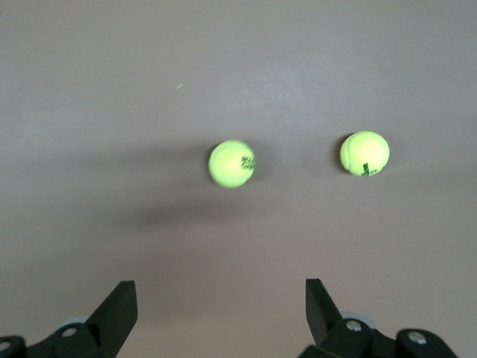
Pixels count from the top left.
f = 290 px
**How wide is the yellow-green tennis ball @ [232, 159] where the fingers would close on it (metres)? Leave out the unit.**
0.066

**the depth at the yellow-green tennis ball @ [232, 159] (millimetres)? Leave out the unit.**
408

